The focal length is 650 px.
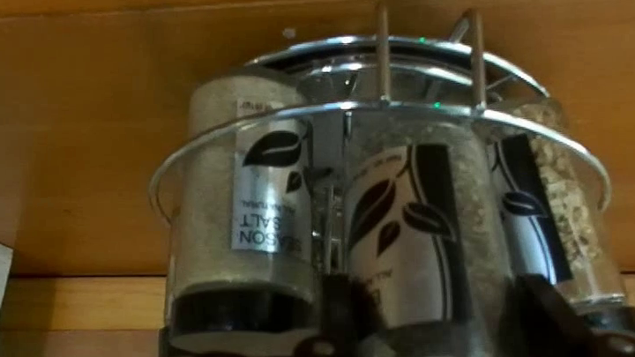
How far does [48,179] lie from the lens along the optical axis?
342mm

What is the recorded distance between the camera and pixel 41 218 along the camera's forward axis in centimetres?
39.8

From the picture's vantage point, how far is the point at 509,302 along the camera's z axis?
153mm

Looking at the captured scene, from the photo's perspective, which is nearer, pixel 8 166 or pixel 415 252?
pixel 415 252

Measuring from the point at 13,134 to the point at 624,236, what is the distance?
1.134 ft

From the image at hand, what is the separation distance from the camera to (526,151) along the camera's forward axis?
0.642 feet

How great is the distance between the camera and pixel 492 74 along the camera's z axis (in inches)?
8.87

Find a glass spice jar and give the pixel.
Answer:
(427, 259)

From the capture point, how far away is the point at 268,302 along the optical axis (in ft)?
0.54

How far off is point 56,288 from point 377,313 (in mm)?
426

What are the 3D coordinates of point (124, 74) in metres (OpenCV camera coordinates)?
(-0.072, -0.039, 0.248)

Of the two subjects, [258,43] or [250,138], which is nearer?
[250,138]

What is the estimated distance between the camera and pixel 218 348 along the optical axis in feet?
0.55

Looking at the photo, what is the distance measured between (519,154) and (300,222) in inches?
2.72

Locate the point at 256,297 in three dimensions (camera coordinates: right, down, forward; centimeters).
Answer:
(-1.6, 3.1, 16.5)

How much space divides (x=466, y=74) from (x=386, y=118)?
41mm

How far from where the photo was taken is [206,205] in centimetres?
18.0

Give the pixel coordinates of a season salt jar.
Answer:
(249, 206)

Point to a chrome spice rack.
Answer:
[281,111]

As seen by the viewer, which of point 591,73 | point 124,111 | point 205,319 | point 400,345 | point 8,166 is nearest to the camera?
point 400,345
